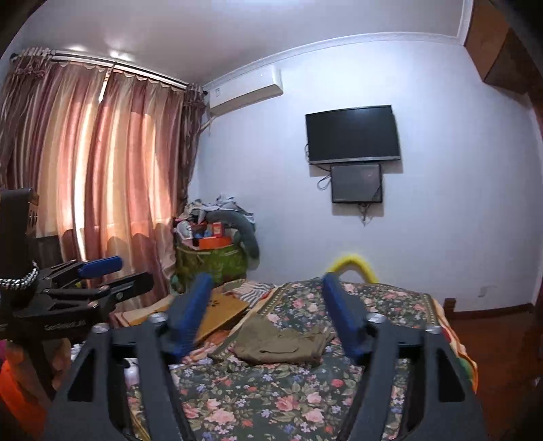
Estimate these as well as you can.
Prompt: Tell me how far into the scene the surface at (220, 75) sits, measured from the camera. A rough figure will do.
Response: Around 6 feet.

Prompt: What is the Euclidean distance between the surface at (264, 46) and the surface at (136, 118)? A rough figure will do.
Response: Around 5 feet.

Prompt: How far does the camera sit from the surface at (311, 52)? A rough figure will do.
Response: Around 5 feet.

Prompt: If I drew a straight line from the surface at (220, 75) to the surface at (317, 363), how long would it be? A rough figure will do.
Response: Around 9 feet.

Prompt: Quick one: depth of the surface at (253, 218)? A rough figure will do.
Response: Around 7 feet.

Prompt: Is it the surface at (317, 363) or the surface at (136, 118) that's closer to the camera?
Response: The surface at (317, 363).

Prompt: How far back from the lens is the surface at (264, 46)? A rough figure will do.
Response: Around 5 feet.

